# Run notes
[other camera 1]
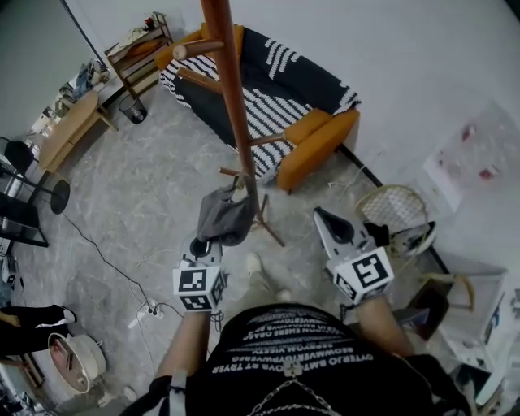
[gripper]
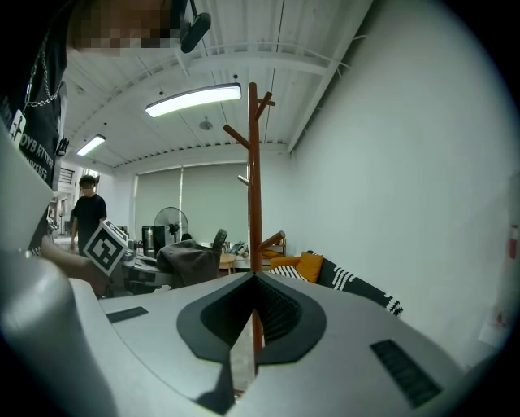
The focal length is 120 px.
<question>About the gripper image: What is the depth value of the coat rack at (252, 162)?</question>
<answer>33 centimeters</answer>
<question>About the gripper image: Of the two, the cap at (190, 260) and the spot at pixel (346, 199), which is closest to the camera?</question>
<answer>The cap at (190, 260)</answer>
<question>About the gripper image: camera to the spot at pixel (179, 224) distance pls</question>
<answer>209 centimeters</answer>
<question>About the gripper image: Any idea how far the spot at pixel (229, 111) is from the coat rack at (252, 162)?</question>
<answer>196 centimeters</answer>
